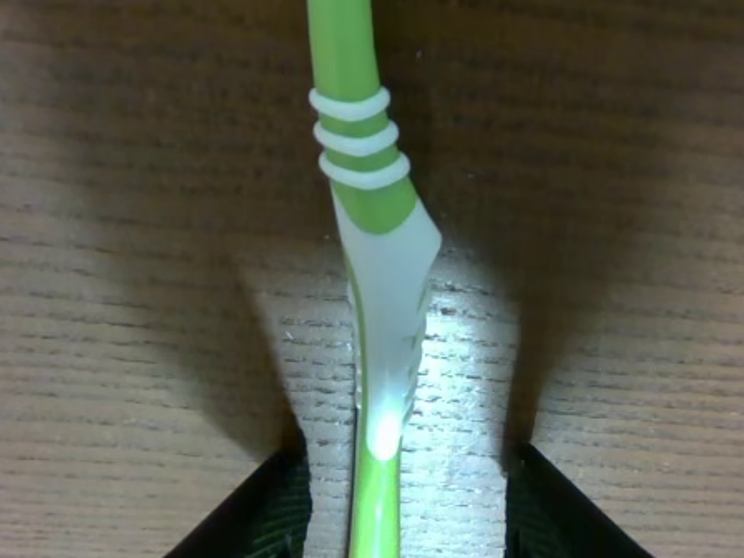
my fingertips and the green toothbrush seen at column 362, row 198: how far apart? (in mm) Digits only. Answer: 57
